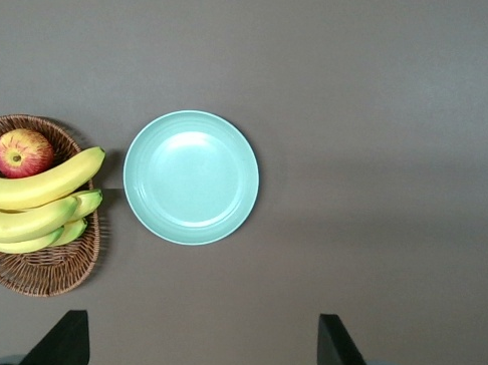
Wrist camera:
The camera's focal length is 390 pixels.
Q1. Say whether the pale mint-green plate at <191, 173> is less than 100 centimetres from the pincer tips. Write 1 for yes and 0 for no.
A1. 1

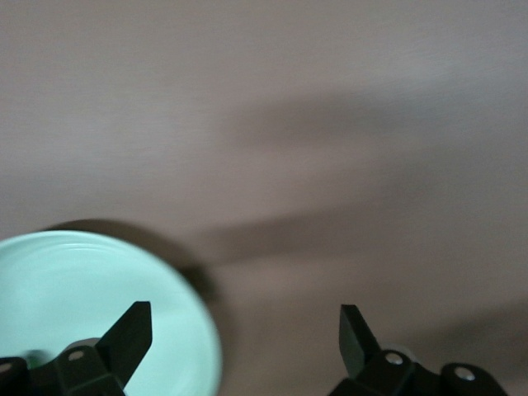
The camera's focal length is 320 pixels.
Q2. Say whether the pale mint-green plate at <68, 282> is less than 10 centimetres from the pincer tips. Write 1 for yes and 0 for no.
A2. 0

